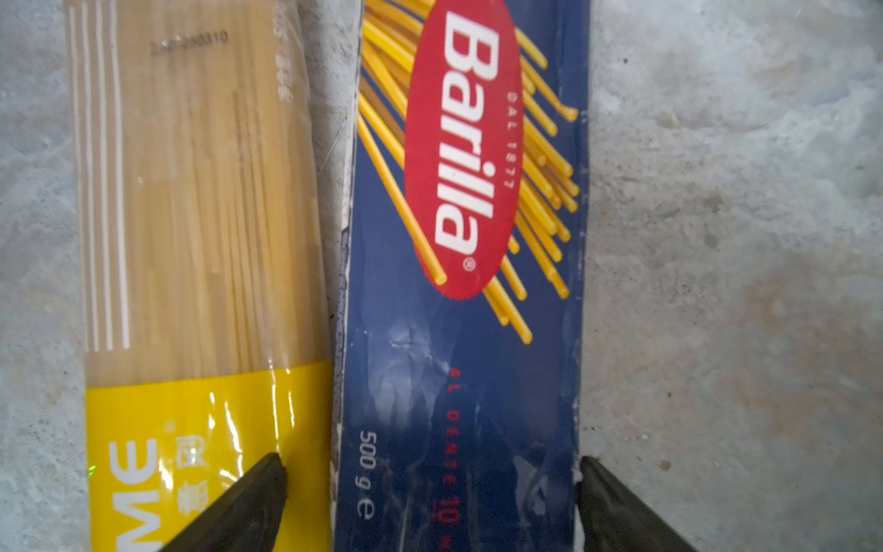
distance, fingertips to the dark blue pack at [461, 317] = 4.5 centimetres
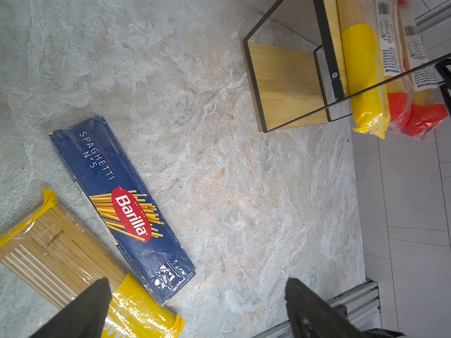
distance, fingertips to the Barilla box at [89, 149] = 23.5 centimetres
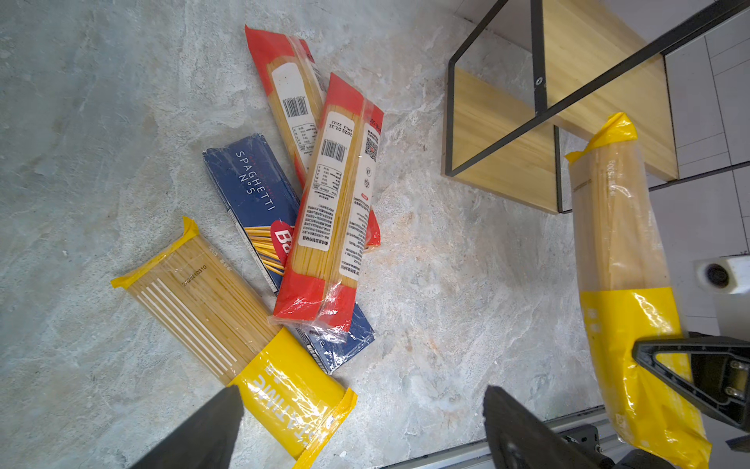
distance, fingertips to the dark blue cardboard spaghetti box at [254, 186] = 25.4 centimetres
